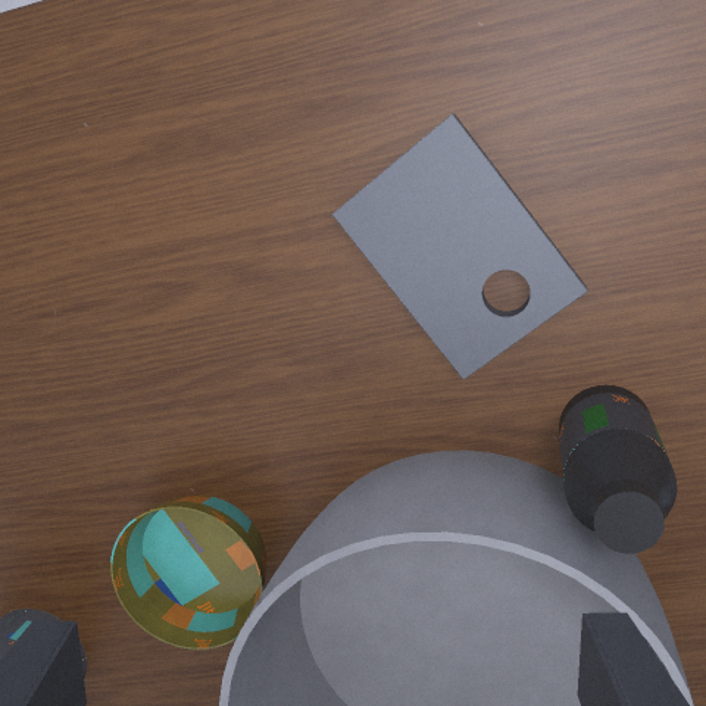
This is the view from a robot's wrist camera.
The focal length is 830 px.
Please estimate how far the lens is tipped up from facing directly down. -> ~19°.
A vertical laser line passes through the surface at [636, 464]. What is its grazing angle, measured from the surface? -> ~29°.
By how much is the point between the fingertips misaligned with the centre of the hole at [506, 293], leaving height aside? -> ~0.8 inches.
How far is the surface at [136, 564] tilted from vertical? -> ~15°.
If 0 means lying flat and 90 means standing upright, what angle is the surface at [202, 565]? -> ~0°.
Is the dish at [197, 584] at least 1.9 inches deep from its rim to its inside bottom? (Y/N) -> N.
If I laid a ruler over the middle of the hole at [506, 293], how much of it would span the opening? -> ~1.0 inches.
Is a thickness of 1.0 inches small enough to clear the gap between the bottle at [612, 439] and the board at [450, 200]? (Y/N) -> Y.
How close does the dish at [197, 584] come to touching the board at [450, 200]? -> ~6.5 inches.
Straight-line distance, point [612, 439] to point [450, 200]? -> ~5.9 inches.
